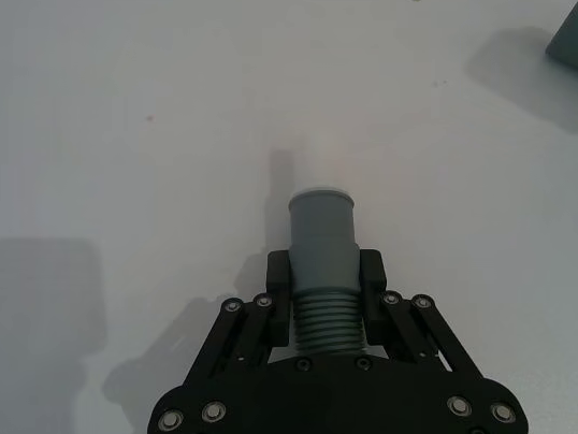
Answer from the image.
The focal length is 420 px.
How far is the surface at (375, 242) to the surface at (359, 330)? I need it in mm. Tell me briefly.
Around 32 mm.
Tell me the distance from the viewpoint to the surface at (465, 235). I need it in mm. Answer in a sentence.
It's 157 mm away.
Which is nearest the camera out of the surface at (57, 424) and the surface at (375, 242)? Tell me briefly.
The surface at (57, 424), by the look of it.
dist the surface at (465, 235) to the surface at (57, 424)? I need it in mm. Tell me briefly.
About 148 mm.
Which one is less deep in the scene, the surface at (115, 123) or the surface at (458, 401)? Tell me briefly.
the surface at (458, 401)
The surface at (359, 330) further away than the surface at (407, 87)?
Nope.
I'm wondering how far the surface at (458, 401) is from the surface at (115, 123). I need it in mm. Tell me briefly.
Just about 148 mm.
